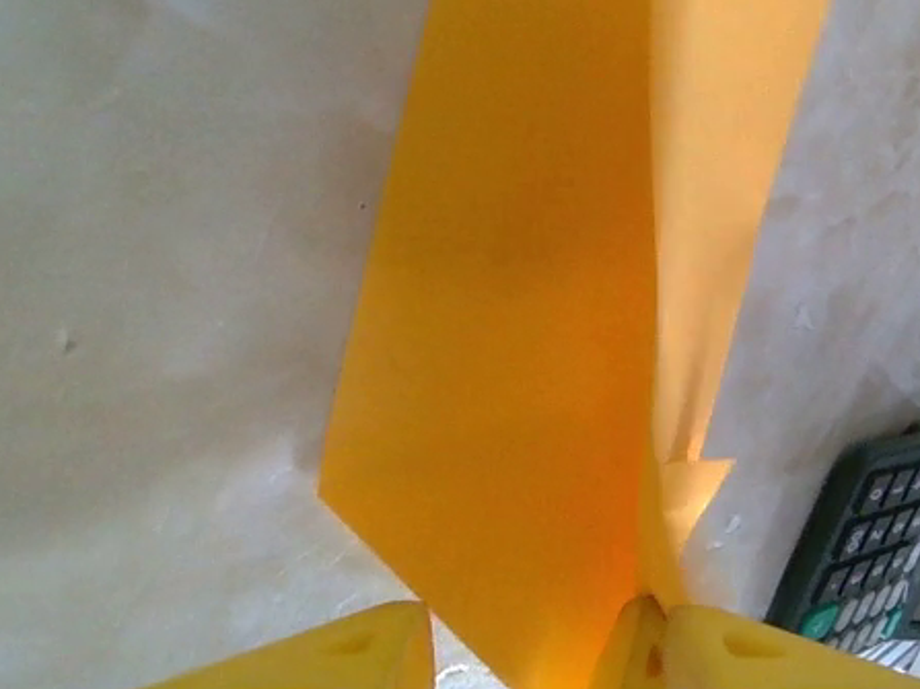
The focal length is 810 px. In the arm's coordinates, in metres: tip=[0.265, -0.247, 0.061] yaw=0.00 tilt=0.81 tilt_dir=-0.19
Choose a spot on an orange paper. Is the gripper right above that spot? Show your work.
Orange paper: at (552, 280)
Spot straight below the gripper: (317, 447)
Gap right in the image ≈ 0.046 m
Gap up in the image ≈ 0.013 m
Image right, in the arm's axes = (cos(yaw), sin(yaw)) = (cos(0.00), sin(0.00)) = (1.000, 0.000)
Image up, in the arm's axes = (-sin(yaw), cos(yaw)) = (0.000, 1.000)
Move = gap right × image right + gap up × image up = 0.046 × (1.000, 0.000) + 0.013 × (0.000, 1.000) = (0.046, 0.013) m
Target = tip + move = (0.265, -0.247) + (0.046, 0.013) = (0.311, -0.234) m
Length of the move = √(0.046² + 0.013²) = 0.048 m
Lined up (within 0.02 m)? 0.048 ≥ 0.02, so no
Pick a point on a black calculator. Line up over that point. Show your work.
Black calculator: at (914, 511)
Spot straight below the gripper: (317, 447)
Gap right in the image ≈ 0.240 m
Gap up in the image ≈ -0.162 m
Image right, in the arm's axes = (cos(yaw), sin(yaw)) = (cos(0.00), sin(0.00)) = (1.000, 0.000)
Image up, in the arm's axes = (-sin(yaw), cos(yaw)) = (0.000, 1.000)
Move = gap right × image right + gap up × image up = 0.240 × (1.000, 0.000) + (-0.162) × (0.000, 1.000) = (0.240, -0.162) m
Target = tip + move = (0.265, -0.247) + (0.240, -0.162) = (0.505, -0.409) m
Length of the move = √(0.240² + (-0.162)²) = 0.290 m
Lined up before moving (within 0.02 m)? 0.290 ≥ 0.02, so no
